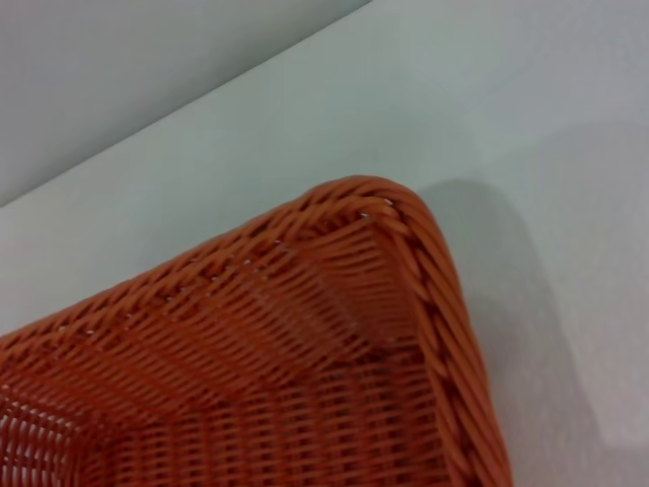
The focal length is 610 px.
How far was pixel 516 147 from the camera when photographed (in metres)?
0.28

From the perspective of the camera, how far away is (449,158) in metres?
0.30

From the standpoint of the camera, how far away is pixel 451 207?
28.6 cm

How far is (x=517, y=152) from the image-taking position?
0.28m

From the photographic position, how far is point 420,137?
12.13 inches

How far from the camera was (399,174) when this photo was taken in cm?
30.4

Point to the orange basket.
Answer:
[303, 335]
